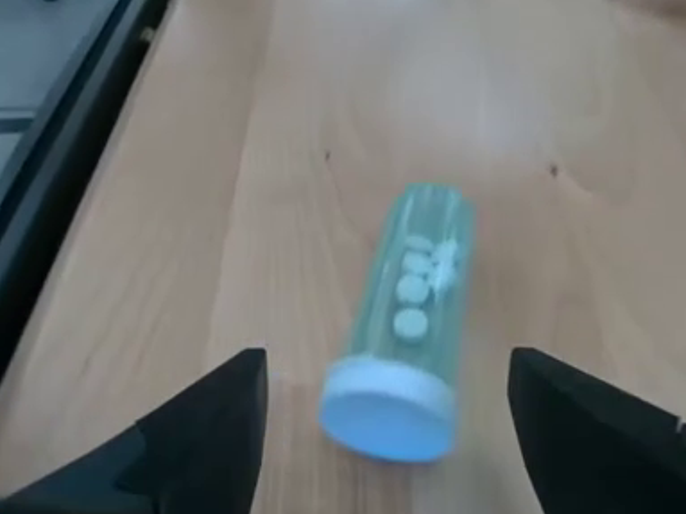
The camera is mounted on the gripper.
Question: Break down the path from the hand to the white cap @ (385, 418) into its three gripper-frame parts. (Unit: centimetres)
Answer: 0.3 centimetres to the left, 0.9 centimetres down and 0.1 centimetres back in the hand's frame.

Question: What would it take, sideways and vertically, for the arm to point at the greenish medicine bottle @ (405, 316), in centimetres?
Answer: Shift 0.1 centimetres to the right and 0.5 centimetres up.

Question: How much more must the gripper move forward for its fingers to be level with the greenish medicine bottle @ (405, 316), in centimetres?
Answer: Roughly 1.5 centimetres ahead of the tips.

